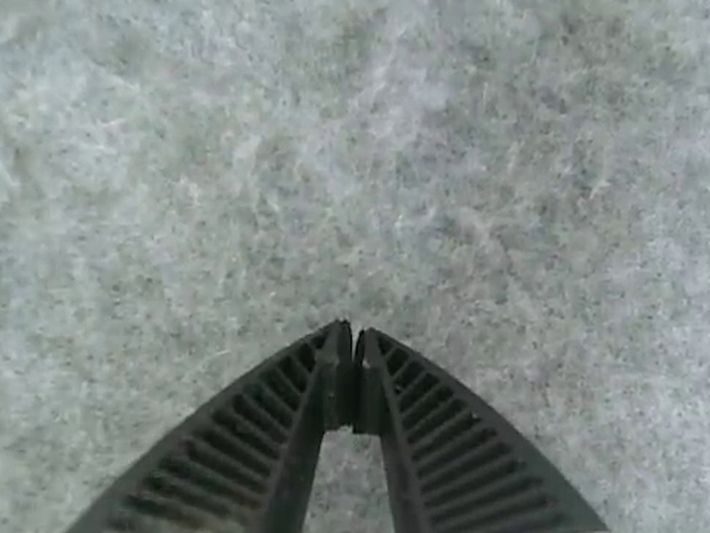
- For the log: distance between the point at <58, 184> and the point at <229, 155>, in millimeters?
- Straight line: 31 millimeters.
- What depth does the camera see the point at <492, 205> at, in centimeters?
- That's 14 centimeters.
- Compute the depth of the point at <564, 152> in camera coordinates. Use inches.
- Maybe 6 inches.
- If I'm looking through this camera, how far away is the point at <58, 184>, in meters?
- Somewhere near 0.13 meters.
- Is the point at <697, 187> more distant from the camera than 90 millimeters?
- Yes.
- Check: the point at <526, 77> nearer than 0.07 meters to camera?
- No.
